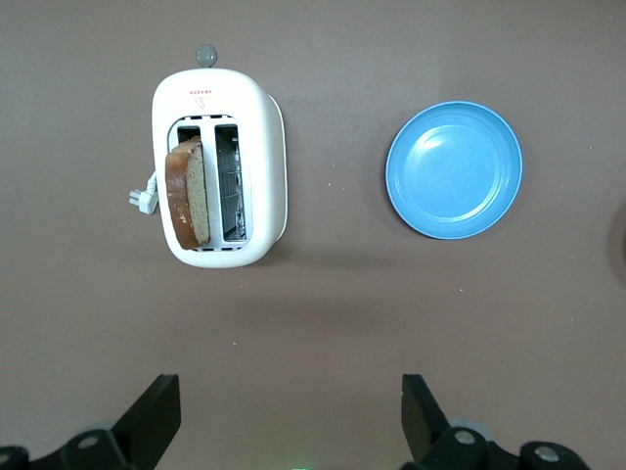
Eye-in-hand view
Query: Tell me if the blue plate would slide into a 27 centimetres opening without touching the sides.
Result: Yes
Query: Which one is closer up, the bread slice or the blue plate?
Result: The bread slice
